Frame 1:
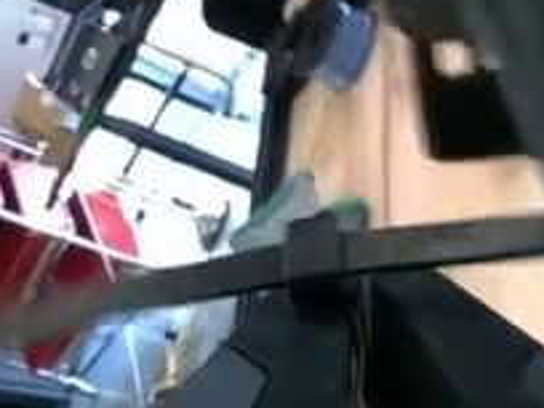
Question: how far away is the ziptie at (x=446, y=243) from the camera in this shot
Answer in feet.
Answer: 0.3 ft.

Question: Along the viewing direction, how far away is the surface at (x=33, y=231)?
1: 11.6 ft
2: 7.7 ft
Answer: 1: 11.6 ft

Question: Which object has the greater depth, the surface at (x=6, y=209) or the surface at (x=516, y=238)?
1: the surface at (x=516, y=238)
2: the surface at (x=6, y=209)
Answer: 2: the surface at (x=6, y=209)

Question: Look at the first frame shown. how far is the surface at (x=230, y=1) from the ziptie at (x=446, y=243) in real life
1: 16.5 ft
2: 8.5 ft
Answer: 2: 8.5 ft

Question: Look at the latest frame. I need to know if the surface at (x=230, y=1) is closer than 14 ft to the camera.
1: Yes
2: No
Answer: 1: Yes

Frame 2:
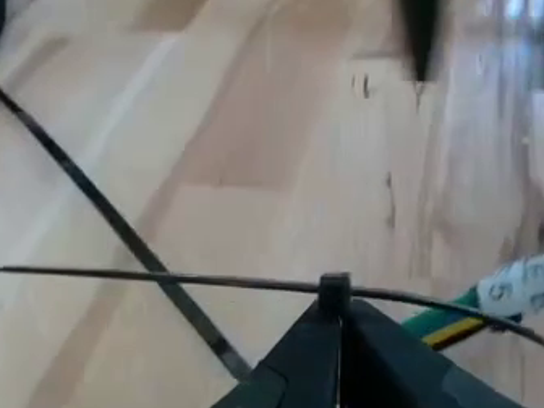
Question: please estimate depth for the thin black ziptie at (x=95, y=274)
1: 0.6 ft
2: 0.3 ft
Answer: 1: 0.6 ft

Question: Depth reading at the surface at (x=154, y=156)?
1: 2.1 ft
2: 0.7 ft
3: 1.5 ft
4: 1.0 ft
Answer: 2: 0.7 ft

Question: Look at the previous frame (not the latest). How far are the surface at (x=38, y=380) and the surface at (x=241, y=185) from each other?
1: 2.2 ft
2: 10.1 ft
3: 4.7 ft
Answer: 3: 4.7 ft

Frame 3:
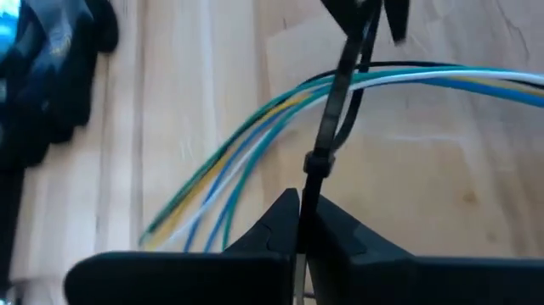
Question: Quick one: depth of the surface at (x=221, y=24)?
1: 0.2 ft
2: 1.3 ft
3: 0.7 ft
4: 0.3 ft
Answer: 3: 0.7 ft

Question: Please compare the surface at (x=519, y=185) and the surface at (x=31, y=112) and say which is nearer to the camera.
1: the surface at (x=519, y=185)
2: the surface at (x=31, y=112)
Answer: 1: the surface at (x=519, y=185)

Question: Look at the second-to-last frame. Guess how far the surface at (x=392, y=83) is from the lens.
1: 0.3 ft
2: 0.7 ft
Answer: 2: 0.7 ft

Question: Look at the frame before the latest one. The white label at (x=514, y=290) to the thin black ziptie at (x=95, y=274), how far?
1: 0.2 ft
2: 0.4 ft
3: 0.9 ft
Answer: 2: 0.4 ft

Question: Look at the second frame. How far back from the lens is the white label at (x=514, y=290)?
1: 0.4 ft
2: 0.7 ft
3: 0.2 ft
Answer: 1: 0.4 ft

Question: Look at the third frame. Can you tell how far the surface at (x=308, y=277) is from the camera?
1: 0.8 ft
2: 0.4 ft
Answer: 2: 0.4 ft

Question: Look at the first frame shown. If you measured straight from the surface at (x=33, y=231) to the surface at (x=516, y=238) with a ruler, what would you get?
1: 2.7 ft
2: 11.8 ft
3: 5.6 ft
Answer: 2: 11.8 ft

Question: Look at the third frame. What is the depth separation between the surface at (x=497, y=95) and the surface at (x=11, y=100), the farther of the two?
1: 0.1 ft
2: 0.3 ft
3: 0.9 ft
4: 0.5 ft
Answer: 4: 0.5 ft

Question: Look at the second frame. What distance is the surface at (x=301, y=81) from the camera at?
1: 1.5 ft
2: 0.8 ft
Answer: 2: 0.8 ft

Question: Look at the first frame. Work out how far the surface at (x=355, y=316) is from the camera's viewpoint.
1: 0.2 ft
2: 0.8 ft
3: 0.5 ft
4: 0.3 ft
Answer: 4: 0.3 ft

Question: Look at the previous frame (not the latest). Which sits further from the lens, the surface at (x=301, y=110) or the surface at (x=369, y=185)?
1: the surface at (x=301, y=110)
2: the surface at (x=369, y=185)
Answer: 1: the surface at (x=301, y=110)

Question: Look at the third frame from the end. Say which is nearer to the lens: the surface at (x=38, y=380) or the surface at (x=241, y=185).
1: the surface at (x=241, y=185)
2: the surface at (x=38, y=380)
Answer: 1: the surface at (x=241, y=185)

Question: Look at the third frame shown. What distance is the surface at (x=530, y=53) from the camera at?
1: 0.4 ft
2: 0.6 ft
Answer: 1: 0.4 ft

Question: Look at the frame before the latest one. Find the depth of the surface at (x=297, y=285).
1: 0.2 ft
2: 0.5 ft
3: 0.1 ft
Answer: 2: 0.5 ft

